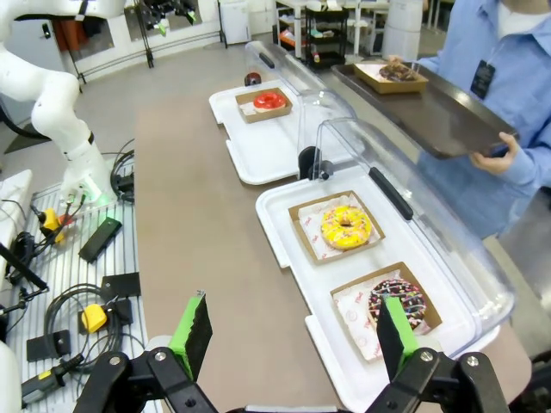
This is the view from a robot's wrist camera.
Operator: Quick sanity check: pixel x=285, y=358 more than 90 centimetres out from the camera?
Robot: no
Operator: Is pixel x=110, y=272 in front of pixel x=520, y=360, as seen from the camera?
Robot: no
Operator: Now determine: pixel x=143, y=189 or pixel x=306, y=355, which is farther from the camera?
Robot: pixel x=143, y=189
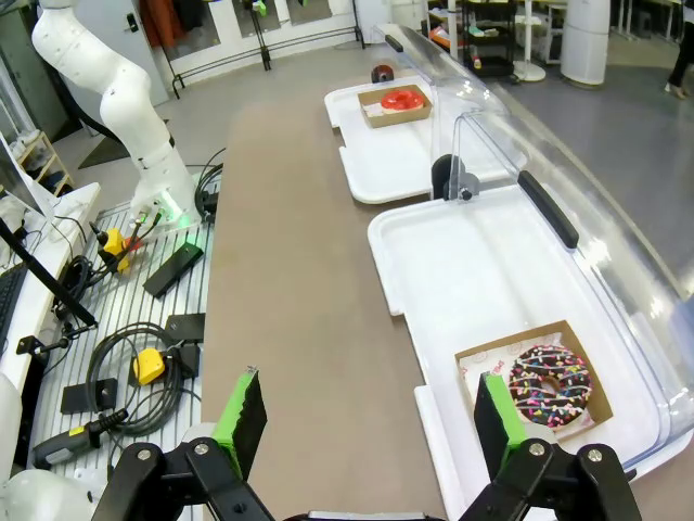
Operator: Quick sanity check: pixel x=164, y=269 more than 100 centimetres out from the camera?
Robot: no
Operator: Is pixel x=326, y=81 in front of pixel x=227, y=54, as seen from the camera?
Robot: yes
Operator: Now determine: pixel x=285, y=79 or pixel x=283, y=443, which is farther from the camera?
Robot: pixel x=285, y=79
